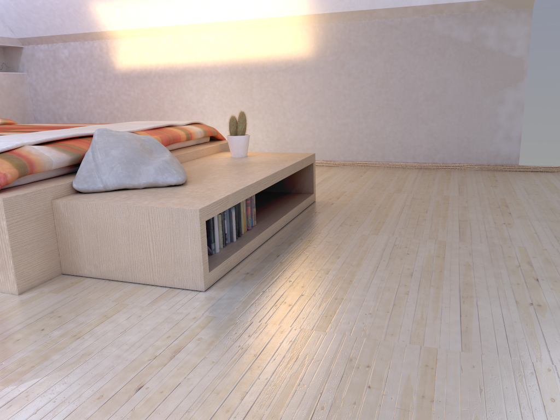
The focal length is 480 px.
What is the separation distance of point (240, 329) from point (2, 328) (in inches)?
29.4

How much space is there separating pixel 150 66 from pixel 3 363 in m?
4.02

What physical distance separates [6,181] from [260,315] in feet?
3.49

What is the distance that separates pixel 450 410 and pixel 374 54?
3.53 metres

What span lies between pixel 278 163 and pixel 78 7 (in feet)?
10.7

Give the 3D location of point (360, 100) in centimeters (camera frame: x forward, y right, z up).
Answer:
(422, 70, 95)

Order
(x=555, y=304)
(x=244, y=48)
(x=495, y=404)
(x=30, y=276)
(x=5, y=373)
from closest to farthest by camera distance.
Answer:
(x=495, y=404) < (x=5, y=373) < (x=555, y=304) < (x=30, y=276) < (x=244, y=48)

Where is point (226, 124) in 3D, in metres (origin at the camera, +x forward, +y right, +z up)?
(4.71, -0.52, 0.83)

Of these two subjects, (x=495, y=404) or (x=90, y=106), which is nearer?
(x=495, y=404)

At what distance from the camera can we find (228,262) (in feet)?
6.27

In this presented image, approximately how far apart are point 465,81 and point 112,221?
3181 mm

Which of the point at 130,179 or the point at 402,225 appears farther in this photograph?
the point at 402,225

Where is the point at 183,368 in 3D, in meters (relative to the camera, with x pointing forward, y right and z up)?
(1.26, -0.25, -0.41)

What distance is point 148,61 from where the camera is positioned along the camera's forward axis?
15.8 feet

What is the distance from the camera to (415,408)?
3.53 feet

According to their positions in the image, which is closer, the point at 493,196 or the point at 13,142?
the point at 13,142

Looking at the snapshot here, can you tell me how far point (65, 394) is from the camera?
1.16 m

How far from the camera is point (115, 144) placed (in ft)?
7.04

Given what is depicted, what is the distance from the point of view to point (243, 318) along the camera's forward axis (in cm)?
153

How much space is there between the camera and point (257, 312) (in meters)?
1.57

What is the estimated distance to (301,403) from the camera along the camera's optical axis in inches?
43.5

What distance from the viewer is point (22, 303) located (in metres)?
1.69

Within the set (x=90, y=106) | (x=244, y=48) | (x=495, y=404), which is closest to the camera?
(x=495, y=404)
